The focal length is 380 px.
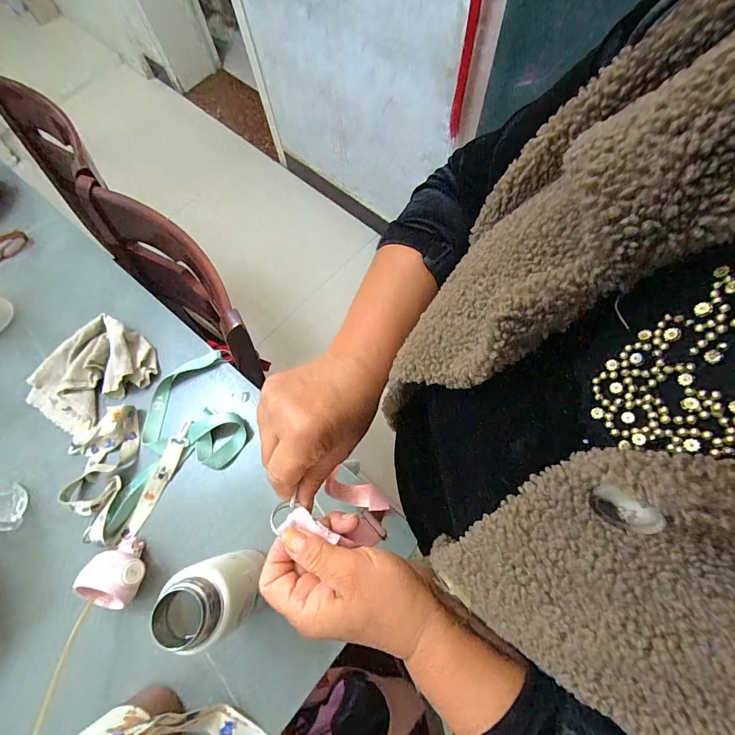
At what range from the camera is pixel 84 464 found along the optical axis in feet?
1.910

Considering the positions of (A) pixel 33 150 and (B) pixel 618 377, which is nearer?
(B) pixel 618 377

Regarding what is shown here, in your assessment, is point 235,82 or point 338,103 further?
point 235,82

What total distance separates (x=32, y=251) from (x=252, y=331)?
0.856 metres

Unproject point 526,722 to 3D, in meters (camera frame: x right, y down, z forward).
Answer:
(0.094, 0.210, 0.223)

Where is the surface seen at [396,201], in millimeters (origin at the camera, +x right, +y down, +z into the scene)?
(111, -629, 1432)

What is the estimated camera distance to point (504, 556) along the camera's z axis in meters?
0.186

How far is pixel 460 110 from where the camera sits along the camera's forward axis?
39.99 inches

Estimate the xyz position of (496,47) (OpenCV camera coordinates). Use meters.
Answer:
(0.296, -0.732, 0.863)

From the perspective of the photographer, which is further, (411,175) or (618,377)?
(411,175)

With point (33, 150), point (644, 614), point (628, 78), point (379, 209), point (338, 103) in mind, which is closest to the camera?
point (644, 614)

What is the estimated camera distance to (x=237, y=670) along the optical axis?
0.495 m

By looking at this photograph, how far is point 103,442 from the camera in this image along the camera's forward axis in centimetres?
58.0

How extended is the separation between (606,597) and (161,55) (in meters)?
2.146

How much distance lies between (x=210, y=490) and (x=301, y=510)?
0.348m

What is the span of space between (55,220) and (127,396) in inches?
16.09

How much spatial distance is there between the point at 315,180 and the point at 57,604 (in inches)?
59.21

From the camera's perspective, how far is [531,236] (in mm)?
208

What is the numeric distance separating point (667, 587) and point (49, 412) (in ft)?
2.529

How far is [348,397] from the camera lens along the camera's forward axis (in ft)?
0.911

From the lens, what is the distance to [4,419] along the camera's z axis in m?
0.624

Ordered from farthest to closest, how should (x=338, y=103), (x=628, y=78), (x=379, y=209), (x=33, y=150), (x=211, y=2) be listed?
1. (x=211, y=2)
2. (x=379, y=209)
3. (x=338, y=103)
4. (x=33, y=150)
5. (x=628, y=78)

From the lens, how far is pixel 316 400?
10.54 inches
